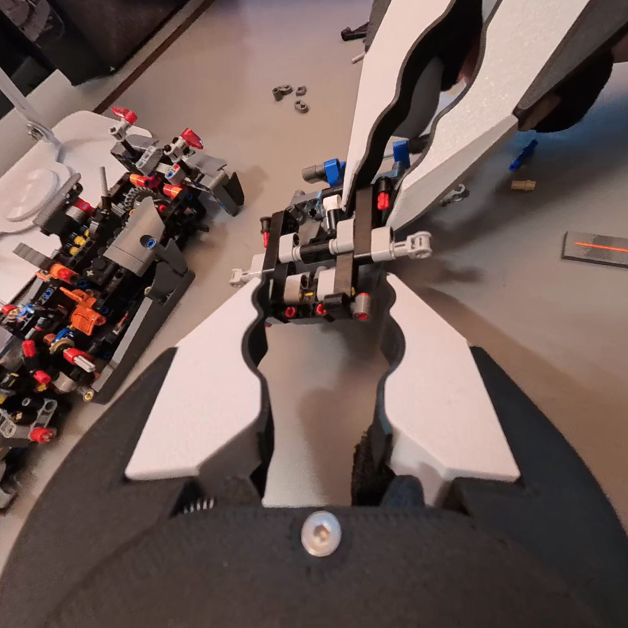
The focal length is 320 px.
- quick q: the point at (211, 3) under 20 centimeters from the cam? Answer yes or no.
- No
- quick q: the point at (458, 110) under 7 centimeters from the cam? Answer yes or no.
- No
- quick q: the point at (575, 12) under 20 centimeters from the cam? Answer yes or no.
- Yes
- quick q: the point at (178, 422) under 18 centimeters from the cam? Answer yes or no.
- Yes
